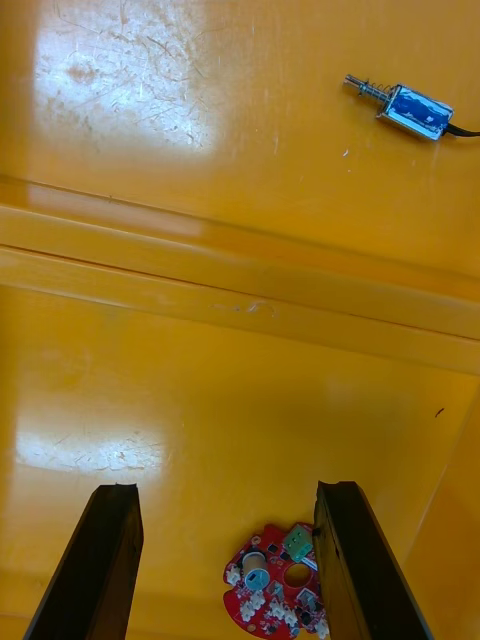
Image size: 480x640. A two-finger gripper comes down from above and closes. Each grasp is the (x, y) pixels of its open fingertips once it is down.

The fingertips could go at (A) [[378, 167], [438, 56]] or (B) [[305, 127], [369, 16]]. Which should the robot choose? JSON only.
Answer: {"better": "A", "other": "misses"}

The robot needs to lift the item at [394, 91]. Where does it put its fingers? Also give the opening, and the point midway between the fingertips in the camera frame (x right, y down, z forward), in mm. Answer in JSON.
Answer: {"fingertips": [[376, 145], [415, 67]], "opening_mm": 38, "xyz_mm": [80, -99, 190]}

